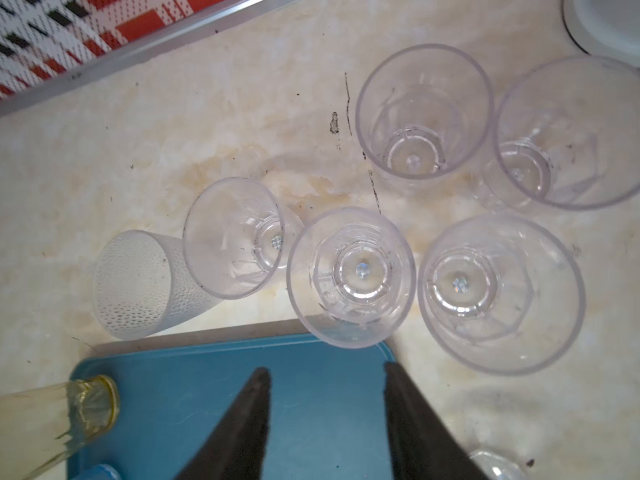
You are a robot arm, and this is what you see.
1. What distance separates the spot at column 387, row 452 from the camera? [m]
about 0.236 m
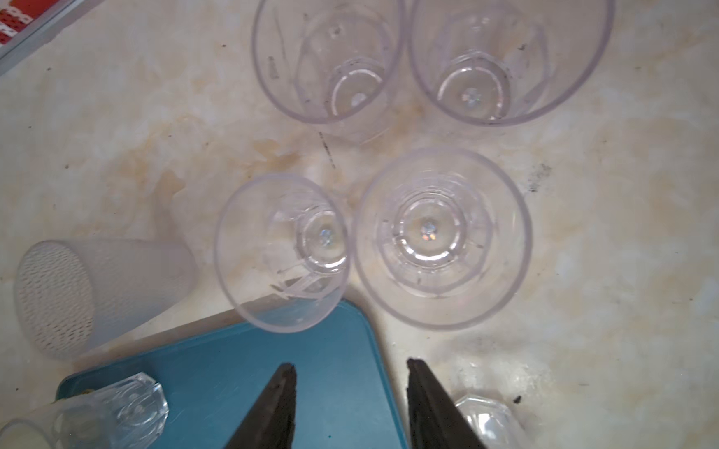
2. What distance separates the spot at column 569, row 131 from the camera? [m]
about 0.205 m
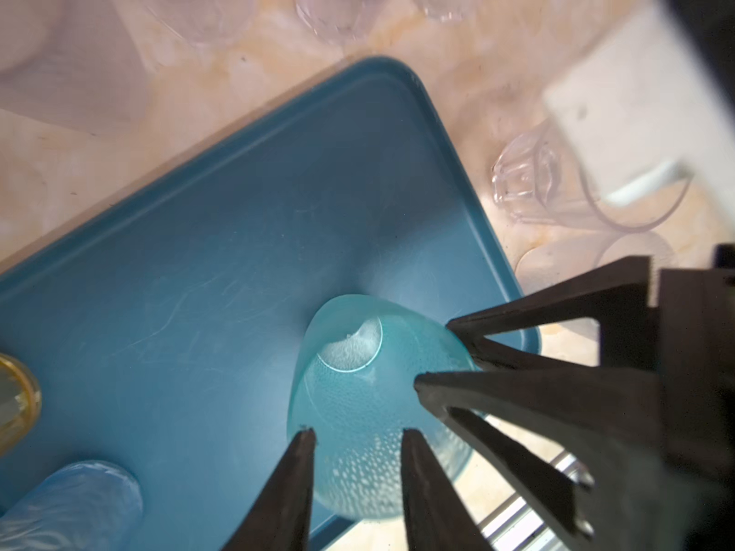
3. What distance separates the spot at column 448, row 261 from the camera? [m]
about 0.254 m
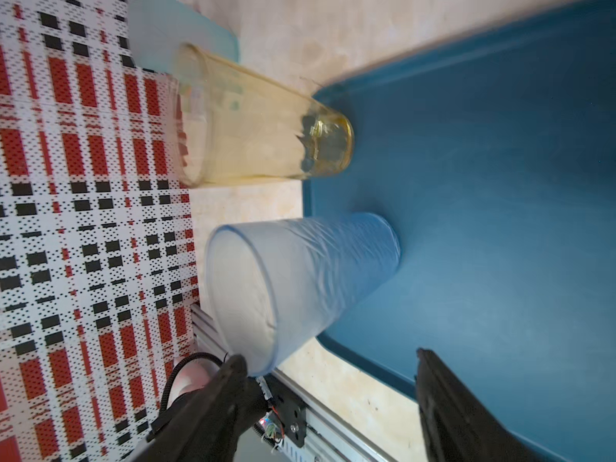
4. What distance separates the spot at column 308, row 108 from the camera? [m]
about 0.205 m
